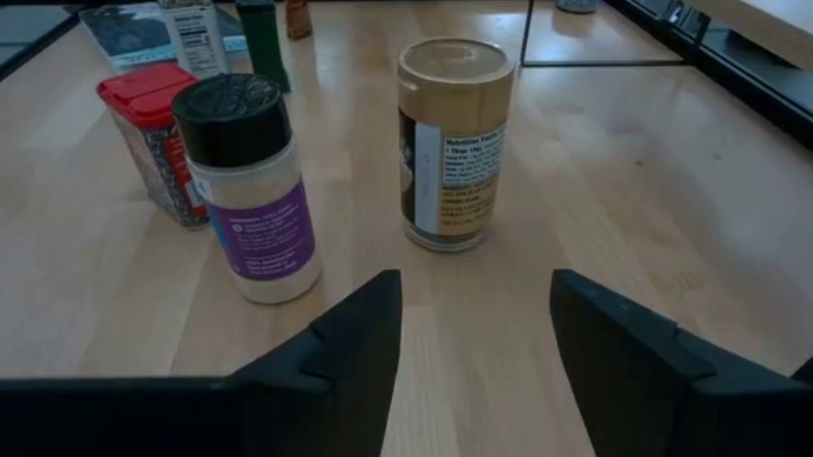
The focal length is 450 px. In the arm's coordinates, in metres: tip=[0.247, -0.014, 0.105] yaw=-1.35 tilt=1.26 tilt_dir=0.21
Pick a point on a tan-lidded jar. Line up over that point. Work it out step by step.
Tan-lidded jar: at (453, 143)
Spot straight below the gripper: below the picture
Error right in the picture ≈ 0.001 m
Error up in the picture ≈ 0.122 m
Picture right, in the arm's axes = (cos(yaw), sin(yaw)) = (cos(-1.35), sin(-1.35)) = (0.219, -0.976)
Picture up, in the arm's axes = (-sin(yaw), cos(yaw)) = (0.976, 0.219)
Move = error right × picture right + error up × picture up = 0.001 × (0.219, -0.976) + 0.122 × (0.976, 0.219) = (0.119, 0.026) m
New position = tip + move = (0.247, -0.014) + (0.119, 0.026) = (0.366, 0.012) m
Length of the move = √(0.119² + 0.026²) = 0.122 m
Lined up to begin with (within 0.02 m)? 0.122 ≥ 0.02, so no
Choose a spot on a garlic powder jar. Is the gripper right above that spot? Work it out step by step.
Garlic powder jar: at (255, 186)
Spot straight below the gripper: below the picture
Error right in the picture ≈ -0.084 m
Error up in the picture ≈ 0.077 m
Picture right, in the arm's axes = (cos(yaw), sin(yaw)) = (cos(-1.35), sin(-1.35)) = (0.219, -0.976)
Picture up, in the arm's axes = (-sin(yaw), cos(yaw)) = (0.976, 0.219)
Move = error right × picture right + error up × picture up = -0.084 × (0.219, -0.976) + 0.077 × (0.976, 0.219) = (0.057, 0.099) m
New position = tip + move = (0.247, -0.014) + (0.057, 0.099) = (0.304, 0.085) m
Length of the move = √(0.057² + 0.099²) = 0.114 m
Lined up (within 0.02 m)? 0.114 ≥ 0.02, so no
